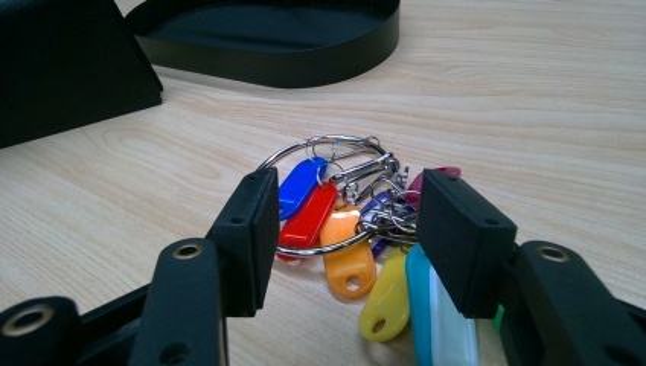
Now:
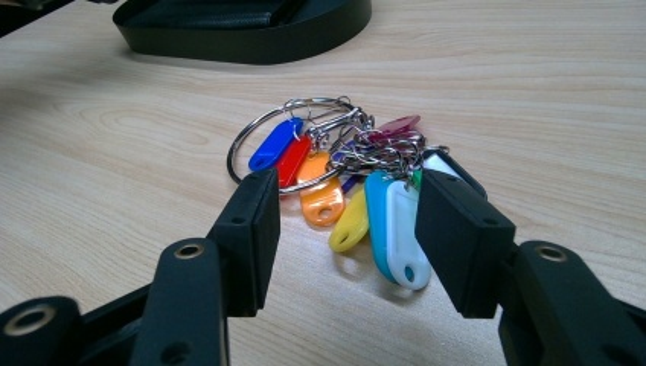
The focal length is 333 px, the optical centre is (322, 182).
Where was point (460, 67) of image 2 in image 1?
[500, 110]
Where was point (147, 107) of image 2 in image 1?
[154, 127]
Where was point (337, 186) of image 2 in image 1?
[368, 252]
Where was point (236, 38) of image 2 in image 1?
[255, 59]
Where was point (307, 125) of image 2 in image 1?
[331, 168]
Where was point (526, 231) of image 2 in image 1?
hidden
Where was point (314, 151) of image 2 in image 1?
[340, 203]
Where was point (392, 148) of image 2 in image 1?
hidden
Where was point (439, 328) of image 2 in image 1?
out of view
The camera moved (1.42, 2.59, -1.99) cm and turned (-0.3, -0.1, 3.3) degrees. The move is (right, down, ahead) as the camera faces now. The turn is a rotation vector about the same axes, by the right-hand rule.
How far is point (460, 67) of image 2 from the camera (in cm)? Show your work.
Same point in image 1: (500, 110)
Lens distortion: small
Corrected for the turn = (500, 110) rotated by (0.3, 0.1, -3.3) degrees = (496, 98)
Parallax in x = 496 - 460 = 36 px
Pixels from centre = 496 - 322 = 174 px
Depth = (focal length · move right - pixels from centre · move ahead) / parallax = (333 · 1.42 - 174 · (-1.99)) / 36 = (472.86 - (-346.26)) / 36 = 819.12 / 36 = 22.8 cm
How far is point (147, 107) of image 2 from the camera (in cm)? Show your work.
Same point in image 1: (154, 127)
Lens distortion: small
Corrected for the turn = (154, 127) rotated by (0.3, 0.1, -3.3) degrees = (152, 135)
Parallax in y = 135 - 107 = 28 px
Pixels from centre = 135 - 182 = -47 px
Depth = (focal length · move down - pixels from centre · move ahead) / parallax = (333 · 2.59 - (-47) · (-1.99)) / 28 = (862.47 - 93.53) / 28 = 768.94 / 28 = 27.5 cm
